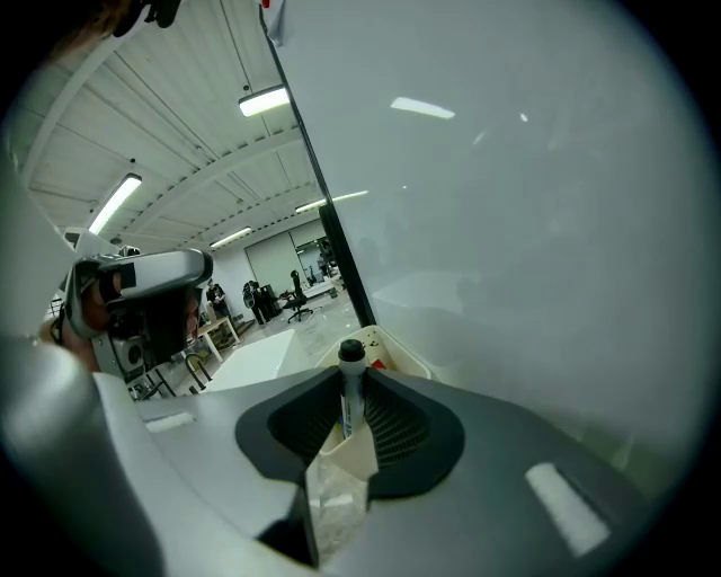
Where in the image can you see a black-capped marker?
[347,396]

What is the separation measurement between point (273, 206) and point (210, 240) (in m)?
1.825

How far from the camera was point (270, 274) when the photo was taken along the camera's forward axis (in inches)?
155.53

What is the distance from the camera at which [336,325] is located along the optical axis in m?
2.900

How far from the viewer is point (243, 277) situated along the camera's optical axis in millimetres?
3875

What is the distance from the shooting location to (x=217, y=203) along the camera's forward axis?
2487mm

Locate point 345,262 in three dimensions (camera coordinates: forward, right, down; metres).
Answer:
(0.221, -0.018, -0.032)

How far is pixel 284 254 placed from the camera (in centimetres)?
393.5

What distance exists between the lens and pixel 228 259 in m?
3.683

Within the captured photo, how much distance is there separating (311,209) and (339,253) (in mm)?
4219

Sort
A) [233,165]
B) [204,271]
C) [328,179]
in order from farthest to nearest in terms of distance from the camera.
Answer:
[233,165] > [328,179] > [204,271]

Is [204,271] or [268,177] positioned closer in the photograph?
[204,271]

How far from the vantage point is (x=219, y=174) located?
5.323 ft

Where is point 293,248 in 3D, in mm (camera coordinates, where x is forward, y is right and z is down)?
(3968, -1598, -923)

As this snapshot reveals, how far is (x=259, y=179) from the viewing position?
2.499 m

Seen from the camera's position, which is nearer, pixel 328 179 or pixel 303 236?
pixel 328 179

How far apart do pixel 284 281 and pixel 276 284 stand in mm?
221

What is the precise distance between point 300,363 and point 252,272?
11.061 ft
